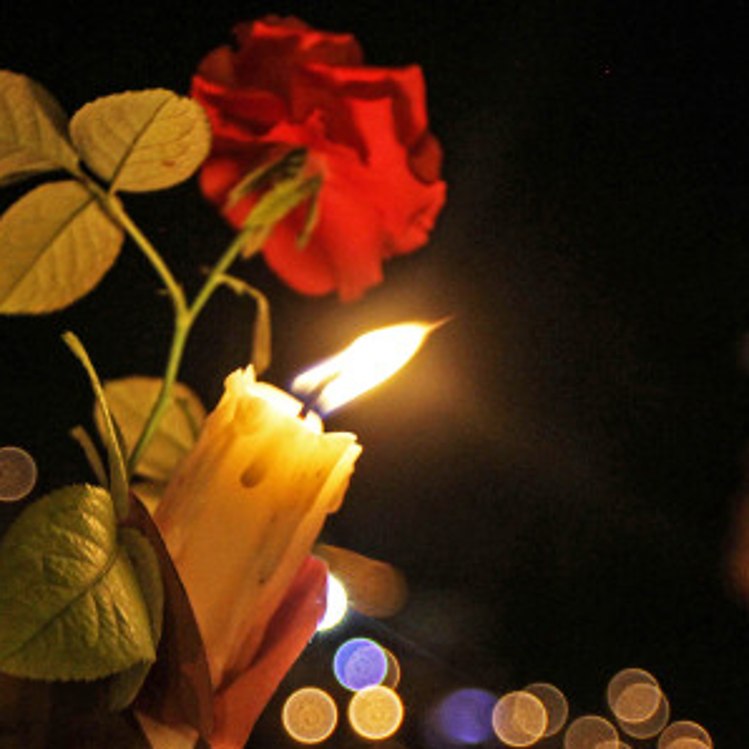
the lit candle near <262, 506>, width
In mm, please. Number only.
41
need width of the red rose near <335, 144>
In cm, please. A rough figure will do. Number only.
7
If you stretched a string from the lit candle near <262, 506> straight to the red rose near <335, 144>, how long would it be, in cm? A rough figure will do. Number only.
12
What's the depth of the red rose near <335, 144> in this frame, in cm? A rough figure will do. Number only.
50
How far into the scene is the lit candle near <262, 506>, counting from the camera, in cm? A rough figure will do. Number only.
45
